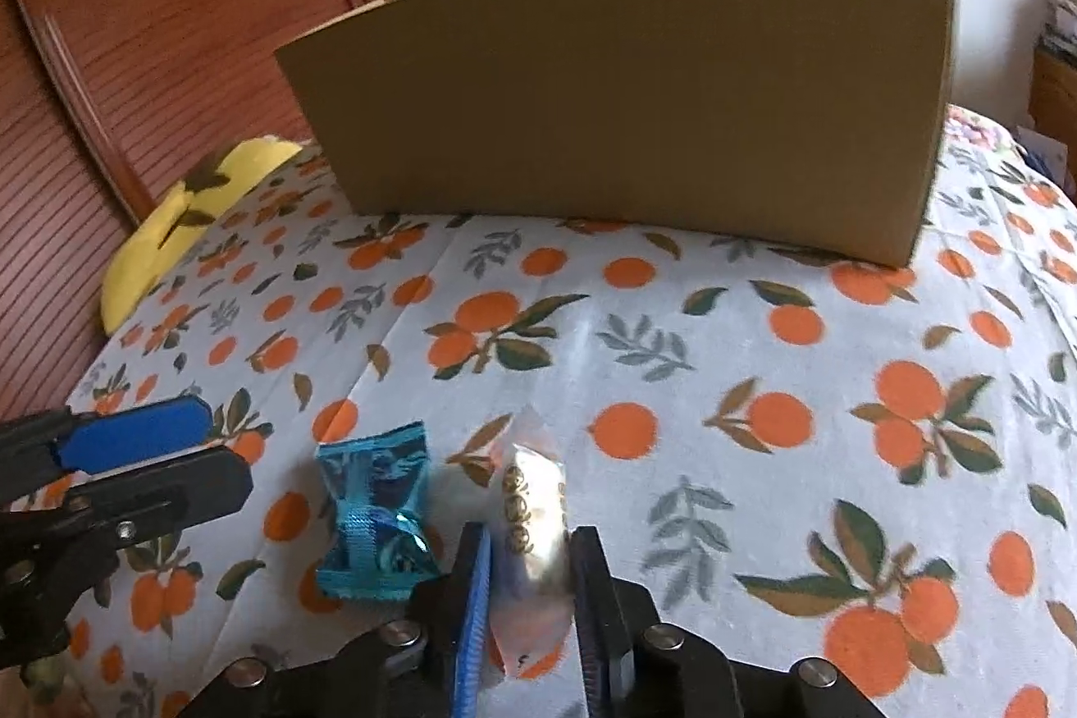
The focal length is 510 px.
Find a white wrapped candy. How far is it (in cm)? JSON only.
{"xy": [538, 537], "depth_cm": 11.0}
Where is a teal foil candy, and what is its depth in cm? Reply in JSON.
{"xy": [377, 519], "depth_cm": 13.4}
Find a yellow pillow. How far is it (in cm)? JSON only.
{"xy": [188, 217], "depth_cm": 54.2}
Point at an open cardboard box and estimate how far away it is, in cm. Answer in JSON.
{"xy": [622, 93], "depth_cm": 16.0}
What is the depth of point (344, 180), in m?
0.264
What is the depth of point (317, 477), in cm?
16.8
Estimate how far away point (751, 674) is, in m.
0.069
